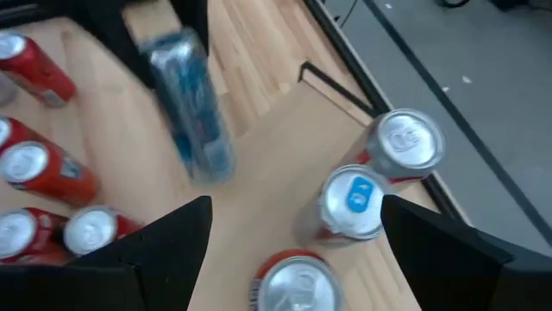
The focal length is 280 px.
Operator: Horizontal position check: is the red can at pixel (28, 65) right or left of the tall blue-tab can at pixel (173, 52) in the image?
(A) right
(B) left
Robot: B
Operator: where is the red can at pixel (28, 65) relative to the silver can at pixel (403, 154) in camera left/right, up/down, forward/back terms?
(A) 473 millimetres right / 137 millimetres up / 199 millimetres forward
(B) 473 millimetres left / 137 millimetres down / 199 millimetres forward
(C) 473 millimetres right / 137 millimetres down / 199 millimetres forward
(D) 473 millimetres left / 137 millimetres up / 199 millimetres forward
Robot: D
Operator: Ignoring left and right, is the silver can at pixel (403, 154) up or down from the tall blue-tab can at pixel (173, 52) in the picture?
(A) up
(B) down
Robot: B
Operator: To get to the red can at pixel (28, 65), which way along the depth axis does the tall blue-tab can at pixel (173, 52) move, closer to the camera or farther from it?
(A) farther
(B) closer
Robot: A
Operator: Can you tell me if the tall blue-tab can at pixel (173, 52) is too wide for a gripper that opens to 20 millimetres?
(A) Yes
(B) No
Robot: A
